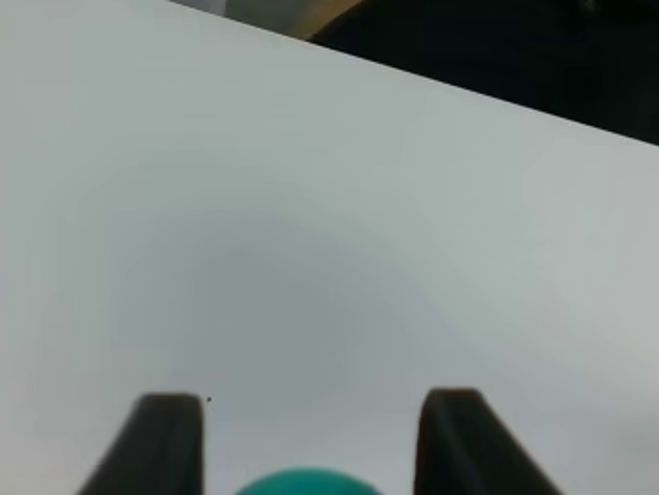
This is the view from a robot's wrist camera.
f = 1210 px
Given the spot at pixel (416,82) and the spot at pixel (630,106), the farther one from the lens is the spot at pixel (630,106).
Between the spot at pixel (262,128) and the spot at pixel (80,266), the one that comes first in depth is the spot at pixel (80,266).
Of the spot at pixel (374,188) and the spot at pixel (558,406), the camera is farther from the spot at pixel (374,188).
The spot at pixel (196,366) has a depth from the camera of 562 millimeters.
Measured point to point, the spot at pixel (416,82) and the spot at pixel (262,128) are 115 millimeters apart.
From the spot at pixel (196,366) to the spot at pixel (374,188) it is 170 millimeters.
